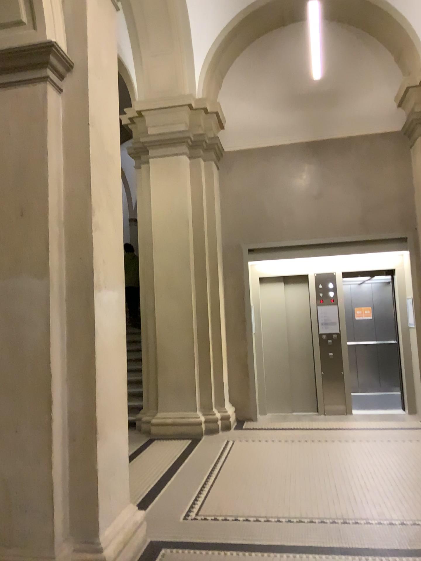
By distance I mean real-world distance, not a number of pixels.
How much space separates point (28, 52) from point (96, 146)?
0.67 metres

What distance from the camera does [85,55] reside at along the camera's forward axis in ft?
10.1

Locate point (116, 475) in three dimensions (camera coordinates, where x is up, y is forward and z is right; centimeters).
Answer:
(-130, 301, -60)

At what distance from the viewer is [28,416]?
8.76 feet

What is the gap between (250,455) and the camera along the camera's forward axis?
497 cm

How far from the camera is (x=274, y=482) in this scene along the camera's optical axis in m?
4.24

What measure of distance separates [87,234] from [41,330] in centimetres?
65

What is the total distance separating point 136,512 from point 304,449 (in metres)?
2.27

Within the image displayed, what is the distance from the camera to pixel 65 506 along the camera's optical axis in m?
2.74

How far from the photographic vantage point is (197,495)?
13.2ft

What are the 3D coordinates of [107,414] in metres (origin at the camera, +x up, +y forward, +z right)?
(-0.90, 3.01, -0.66)

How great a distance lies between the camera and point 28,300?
2744 mm

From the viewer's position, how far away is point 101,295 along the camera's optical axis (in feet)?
9.84

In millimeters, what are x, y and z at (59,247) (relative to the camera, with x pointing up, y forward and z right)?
(161, 2791, -901)

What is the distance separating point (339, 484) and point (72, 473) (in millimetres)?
2469

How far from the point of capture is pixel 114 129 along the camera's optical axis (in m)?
3.38

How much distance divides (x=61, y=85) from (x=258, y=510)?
11.1 feet

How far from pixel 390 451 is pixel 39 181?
413 cm
